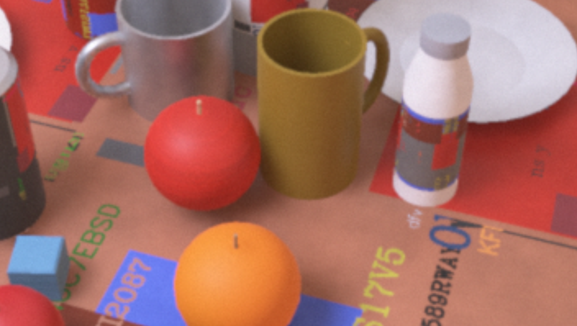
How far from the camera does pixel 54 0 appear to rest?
85.8 centimetres

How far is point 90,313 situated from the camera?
0.631 metres

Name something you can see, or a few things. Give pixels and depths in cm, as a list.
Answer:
- plate (502,46): 81.2 cm

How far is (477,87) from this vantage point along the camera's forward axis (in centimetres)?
77.7

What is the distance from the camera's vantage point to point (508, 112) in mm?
740

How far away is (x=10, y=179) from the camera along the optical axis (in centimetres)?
63.6

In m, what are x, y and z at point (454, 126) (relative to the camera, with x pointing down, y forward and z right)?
(-0.023, 0.647, 0.105)

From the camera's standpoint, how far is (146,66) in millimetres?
715

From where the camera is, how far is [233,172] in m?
0.652

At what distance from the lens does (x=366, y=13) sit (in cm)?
81.8
